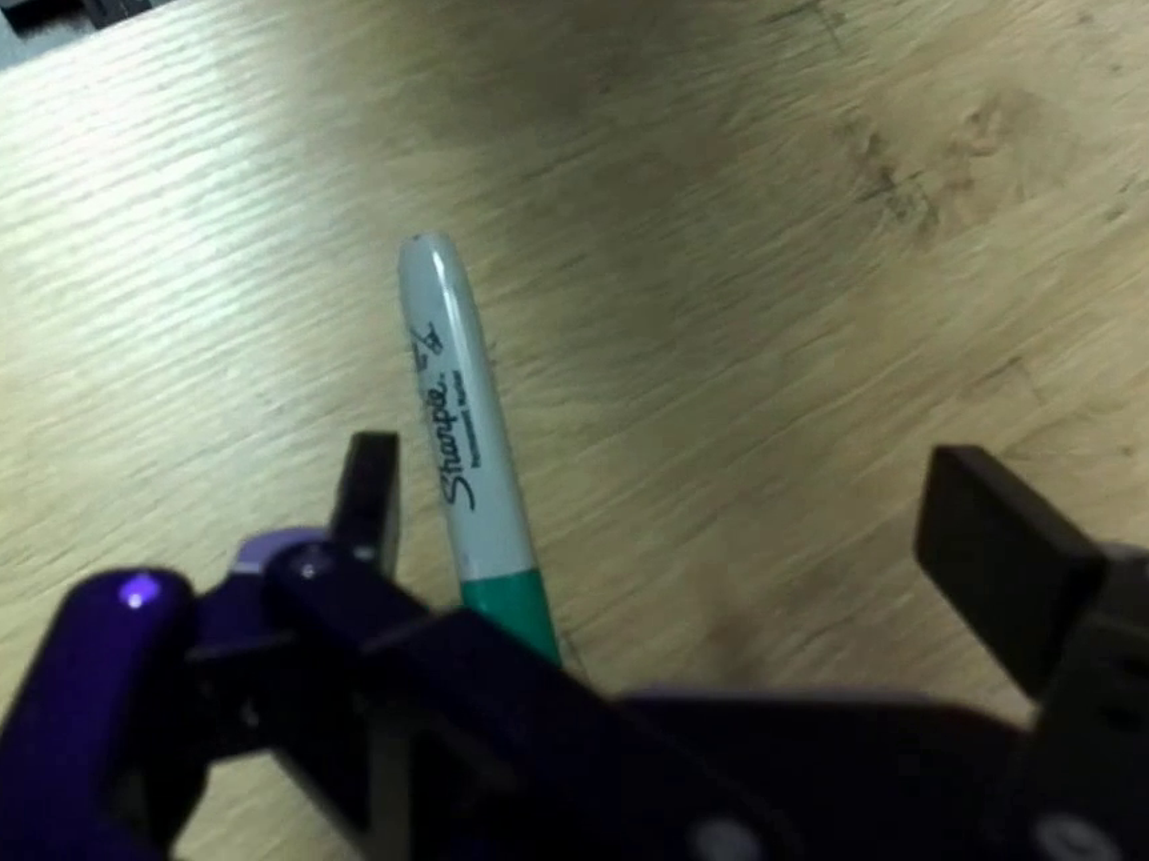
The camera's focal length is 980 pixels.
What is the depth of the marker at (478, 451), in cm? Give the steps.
Actual span ≈ 1.9 cm
Endpoints: (437, 462), (510, 444)
Apparent span = √((510 - 437)² + (462 - 444)²) = 75 px
Depth = focal length × actual span / apparent span = 980 × 1.9 / 75 = 24.8 cm
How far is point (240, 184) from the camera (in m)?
0.267
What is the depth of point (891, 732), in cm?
9.1
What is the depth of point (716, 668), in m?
0.262
